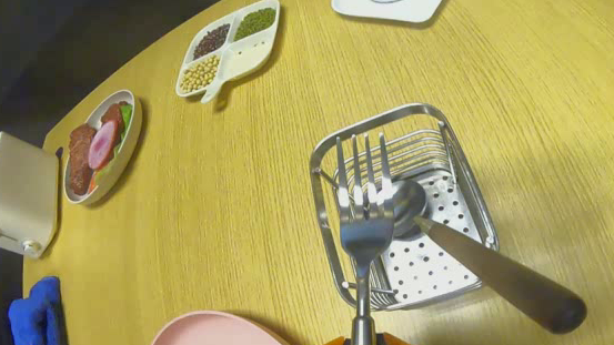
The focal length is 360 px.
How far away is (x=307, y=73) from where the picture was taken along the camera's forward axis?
372 mm

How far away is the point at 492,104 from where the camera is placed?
25.4cm

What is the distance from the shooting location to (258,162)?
1.123 feet

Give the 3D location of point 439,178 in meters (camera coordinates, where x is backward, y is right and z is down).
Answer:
(-0.238, 0.090, 0.004)

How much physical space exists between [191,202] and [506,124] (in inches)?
11.91

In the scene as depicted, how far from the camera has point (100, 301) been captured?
371 millimetres

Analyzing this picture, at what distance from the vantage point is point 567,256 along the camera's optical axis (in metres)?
0.175

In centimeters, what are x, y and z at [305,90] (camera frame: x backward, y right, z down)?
(-36.0, -0.3, -9.5)

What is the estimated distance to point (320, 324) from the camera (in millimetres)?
239

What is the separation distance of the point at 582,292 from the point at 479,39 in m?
0.263

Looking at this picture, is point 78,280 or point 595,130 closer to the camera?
point 595,130

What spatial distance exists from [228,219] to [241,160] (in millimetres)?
69

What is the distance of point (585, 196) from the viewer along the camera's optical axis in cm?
18.5

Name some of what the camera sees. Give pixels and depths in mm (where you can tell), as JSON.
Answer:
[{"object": "fork", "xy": [365, 223]}, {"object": "holder", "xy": [474, 201]}, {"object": "blue cloth", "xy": [38, 331]}, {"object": "spoon", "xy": [491, 267]}, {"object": "divided tray", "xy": [229, 49], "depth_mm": 442}, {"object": "toaster", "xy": [13, 193]}]

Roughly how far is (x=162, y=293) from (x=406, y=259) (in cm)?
24.7

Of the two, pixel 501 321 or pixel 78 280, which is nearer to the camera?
pixel 501 321

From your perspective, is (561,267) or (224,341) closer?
(561,267)

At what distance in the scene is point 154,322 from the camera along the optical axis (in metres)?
0.313
